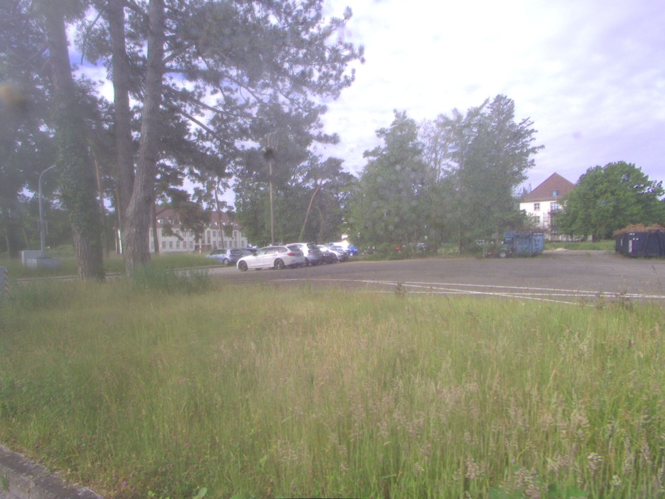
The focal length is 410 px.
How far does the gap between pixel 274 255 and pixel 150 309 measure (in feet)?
57.0

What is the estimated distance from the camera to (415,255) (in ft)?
100

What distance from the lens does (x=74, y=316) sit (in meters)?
7.09

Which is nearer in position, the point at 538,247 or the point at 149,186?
the point at 149,186

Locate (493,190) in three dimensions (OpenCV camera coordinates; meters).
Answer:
(10.12, -3.54, 26.18)

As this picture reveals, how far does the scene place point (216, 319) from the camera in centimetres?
604

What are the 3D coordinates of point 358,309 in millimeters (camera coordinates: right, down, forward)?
(391, 878, 6182)

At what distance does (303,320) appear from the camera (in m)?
5.77

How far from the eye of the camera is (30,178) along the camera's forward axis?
35.5 meters

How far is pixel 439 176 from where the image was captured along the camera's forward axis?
2857 centimetres

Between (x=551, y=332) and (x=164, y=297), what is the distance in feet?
24.2

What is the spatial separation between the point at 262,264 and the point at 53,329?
762 inches

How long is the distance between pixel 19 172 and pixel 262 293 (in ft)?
110

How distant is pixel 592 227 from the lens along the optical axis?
73420 mm

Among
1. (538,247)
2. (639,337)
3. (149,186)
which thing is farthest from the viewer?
(538,247)

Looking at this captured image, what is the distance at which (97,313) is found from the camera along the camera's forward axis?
7.30 metres

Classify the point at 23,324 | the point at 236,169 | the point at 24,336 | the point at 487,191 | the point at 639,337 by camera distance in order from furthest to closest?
the point at 487,191, the point at 236,169, the point at 23,324, the point at 24,336, the point at 639,337

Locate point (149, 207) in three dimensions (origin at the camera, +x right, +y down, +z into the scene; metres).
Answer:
(-5.61, -1.24, 12.29)

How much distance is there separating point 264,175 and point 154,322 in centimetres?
1186

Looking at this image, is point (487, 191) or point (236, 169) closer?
point (236, 169)

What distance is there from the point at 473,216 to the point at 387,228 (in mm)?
6968

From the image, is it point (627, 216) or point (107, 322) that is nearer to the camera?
point (107, 322)

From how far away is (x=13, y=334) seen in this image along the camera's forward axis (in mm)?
5476
